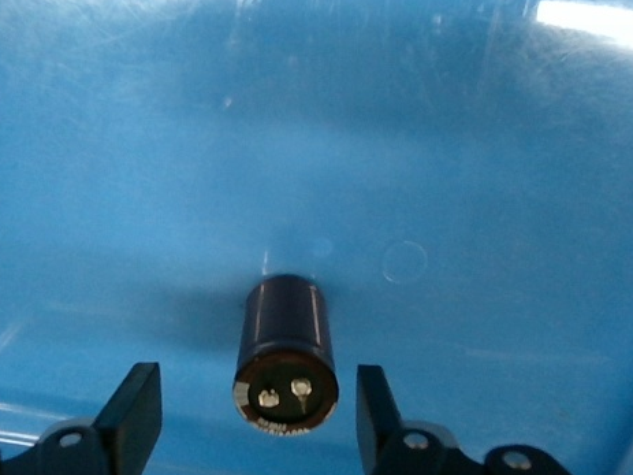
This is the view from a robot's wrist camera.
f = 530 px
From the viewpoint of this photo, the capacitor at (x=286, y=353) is 149 mm away.
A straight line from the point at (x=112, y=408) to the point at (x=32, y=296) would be 80 mm long.
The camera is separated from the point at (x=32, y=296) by 187 mm.
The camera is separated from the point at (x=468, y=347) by 204 mm.
